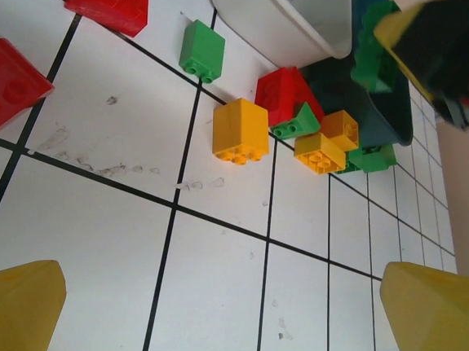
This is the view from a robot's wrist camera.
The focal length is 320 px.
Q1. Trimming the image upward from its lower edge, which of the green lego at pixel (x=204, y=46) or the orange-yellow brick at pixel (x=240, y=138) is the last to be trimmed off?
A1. the green lego

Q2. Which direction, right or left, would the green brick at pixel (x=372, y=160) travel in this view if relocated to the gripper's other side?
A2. left

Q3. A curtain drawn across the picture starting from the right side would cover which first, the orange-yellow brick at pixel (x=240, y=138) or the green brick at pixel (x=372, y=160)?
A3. the green brick

